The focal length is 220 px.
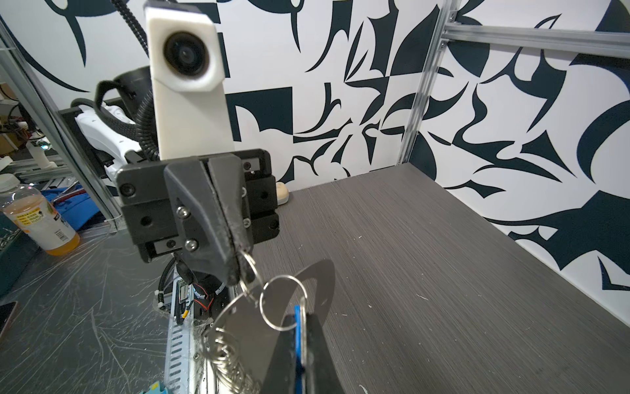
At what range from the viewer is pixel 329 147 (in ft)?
2.58

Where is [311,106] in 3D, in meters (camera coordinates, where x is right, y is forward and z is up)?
(0.032, 0.675, 0.268)

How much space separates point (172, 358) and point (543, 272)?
0.81m

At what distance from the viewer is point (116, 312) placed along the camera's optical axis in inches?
17.58

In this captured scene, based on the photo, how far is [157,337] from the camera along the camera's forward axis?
1.349 feet

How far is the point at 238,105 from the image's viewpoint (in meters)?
0.60

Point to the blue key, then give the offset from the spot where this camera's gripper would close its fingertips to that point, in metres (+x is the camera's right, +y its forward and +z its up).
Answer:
(298, 329), offset (0.000, -0.013, 0.006)

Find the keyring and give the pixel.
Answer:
[245,327]

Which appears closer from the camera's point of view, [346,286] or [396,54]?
[346,286]

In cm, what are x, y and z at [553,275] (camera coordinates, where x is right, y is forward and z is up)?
(58.8, 51.0, -16.5)

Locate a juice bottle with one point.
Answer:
(37,218)

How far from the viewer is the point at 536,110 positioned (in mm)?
518

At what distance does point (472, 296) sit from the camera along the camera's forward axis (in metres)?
0.47

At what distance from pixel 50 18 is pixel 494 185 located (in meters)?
1.08

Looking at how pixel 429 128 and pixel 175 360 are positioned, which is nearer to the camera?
pixel 175 360

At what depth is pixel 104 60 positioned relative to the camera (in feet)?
1.52

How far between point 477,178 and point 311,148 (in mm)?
523

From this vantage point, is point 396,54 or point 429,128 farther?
point 429,128

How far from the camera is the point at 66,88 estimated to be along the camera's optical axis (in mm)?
468

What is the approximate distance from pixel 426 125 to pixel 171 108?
0.88 meters
